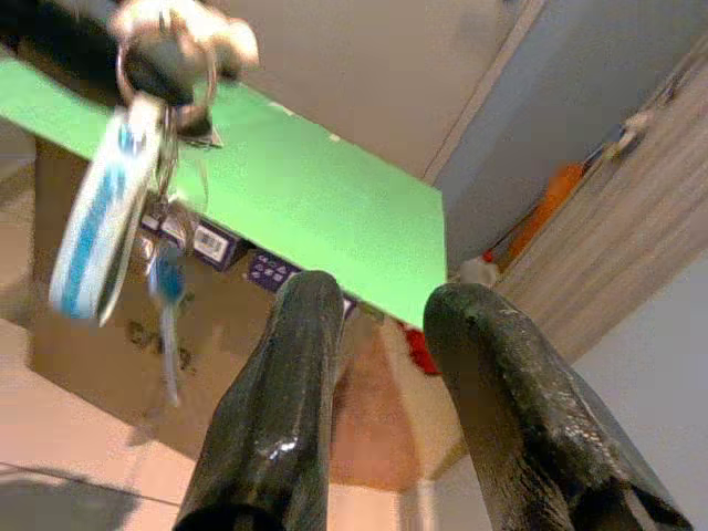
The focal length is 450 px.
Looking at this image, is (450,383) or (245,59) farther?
(245,59)

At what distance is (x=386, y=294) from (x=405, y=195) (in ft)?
1.116

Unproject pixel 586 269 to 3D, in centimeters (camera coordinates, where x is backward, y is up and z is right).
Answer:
(-92.1, -1.6, 48.9)

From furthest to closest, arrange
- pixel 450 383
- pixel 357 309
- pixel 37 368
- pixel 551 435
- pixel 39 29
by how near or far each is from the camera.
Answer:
pixel 37 368, pixel 357 309, pixel 39 29, pixel 450 383, pixel 551 435

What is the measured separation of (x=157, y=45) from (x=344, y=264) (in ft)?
1.399

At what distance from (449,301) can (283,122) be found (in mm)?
826

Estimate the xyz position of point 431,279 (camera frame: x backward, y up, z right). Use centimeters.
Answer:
(-62.1, -2.5, 11.2)

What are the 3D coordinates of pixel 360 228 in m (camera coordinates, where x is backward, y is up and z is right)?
(-0.649, 0.048, 0.012)

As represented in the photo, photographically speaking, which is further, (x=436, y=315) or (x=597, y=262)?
(x=597, y=262)

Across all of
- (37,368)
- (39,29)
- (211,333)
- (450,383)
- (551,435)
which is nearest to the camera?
(551,435)

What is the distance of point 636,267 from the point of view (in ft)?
2.650

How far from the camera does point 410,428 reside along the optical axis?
108.3 centimetres

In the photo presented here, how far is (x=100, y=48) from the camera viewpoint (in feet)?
0.428

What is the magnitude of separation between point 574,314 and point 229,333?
0.680 meters

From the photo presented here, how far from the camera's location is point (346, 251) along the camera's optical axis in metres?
0.582

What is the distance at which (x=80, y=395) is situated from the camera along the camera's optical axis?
86.4 cm

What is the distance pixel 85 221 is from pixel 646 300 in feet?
2.308

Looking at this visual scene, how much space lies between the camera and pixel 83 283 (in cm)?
13.7

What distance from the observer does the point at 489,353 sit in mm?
72

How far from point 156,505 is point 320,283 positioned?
88.4 centimetres

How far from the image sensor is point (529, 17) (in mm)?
1088

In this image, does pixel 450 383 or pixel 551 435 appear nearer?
pixel 551 435

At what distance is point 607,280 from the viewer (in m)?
0.859
